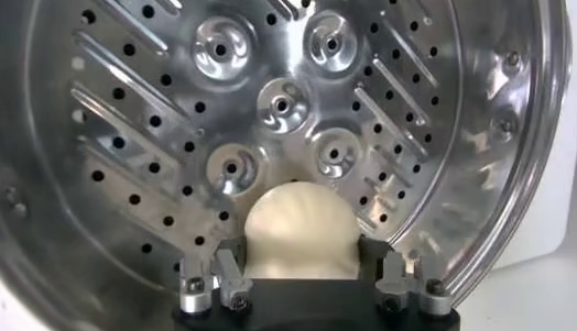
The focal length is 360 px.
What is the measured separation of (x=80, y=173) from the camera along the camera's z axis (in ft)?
0.650

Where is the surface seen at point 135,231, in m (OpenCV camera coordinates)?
(-0.093, 0.040, 0.219)

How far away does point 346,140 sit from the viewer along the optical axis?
24.9 centimetres

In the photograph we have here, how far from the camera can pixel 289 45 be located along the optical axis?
0.221m

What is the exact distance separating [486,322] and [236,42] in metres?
0.464

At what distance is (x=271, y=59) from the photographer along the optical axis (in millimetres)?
220

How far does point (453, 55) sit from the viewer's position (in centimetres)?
26.0

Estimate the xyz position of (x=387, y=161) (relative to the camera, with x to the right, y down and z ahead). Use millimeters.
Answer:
(72, -3, 265)

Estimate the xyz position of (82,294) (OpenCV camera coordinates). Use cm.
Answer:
(-9.5, 5.9, 16.4)

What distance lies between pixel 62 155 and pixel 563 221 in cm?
69.7

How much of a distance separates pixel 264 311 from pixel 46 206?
4.86 inches

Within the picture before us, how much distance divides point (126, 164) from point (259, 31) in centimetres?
11.1

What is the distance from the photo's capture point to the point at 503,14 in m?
0.220

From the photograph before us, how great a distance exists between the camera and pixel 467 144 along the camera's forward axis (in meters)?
0.262

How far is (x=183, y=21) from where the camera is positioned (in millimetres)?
200

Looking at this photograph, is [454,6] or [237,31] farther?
[454,6]

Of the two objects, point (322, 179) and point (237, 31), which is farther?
point (322, 179)

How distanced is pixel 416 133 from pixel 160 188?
0.185 metres

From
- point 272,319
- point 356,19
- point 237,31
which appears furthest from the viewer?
point 356,19

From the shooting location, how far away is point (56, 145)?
0.188 metres

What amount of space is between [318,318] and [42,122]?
164mm

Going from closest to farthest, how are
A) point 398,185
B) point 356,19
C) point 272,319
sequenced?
point 272,319 < point 356,19 < point 398,185
